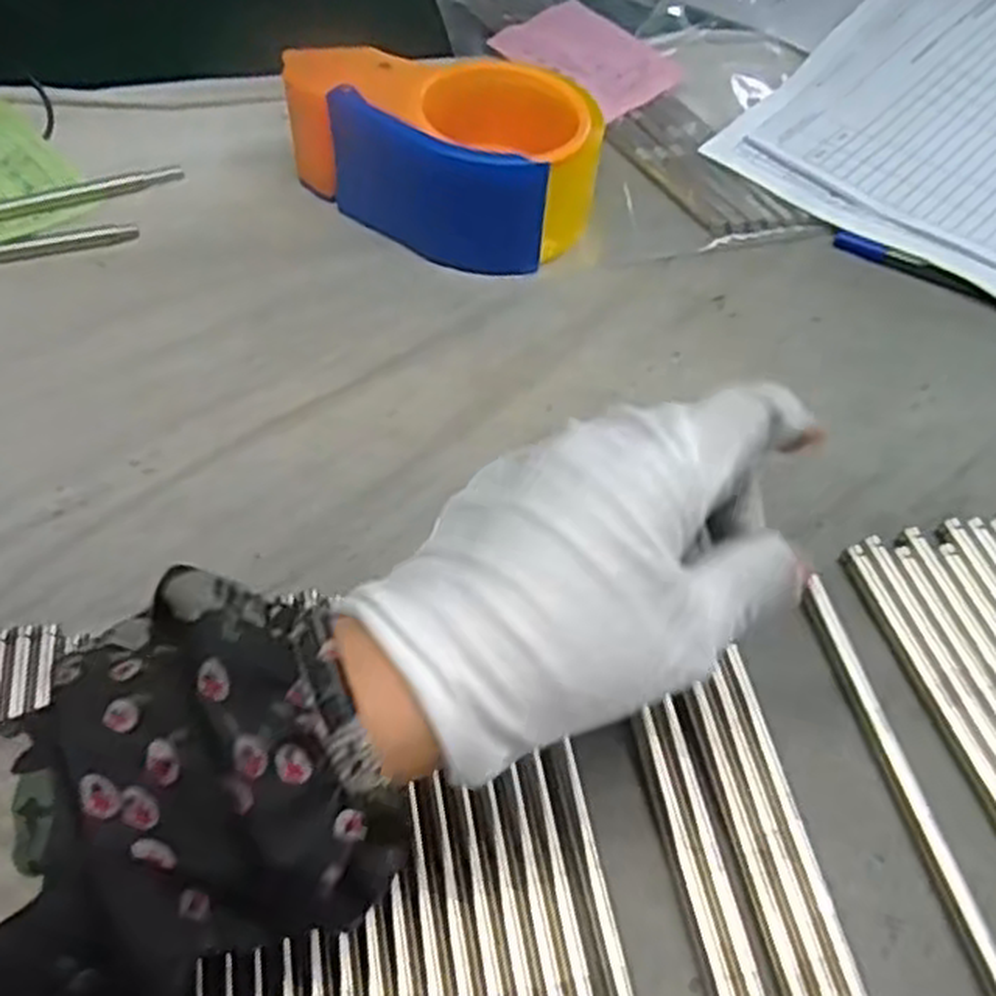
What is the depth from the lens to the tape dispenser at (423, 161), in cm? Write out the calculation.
Edge pixels: (291, 145), (597, 175)
True span parallel to the image plane ≈ 14.1 cm
Span in the image = sqrt((597 - 291)^2 + (175 - 145)^2) = 307 px
Focal length ≈ 930 px
Depth = focal length * true span / span in the image = 930 * 14.1 / 307 = 42.7 cm
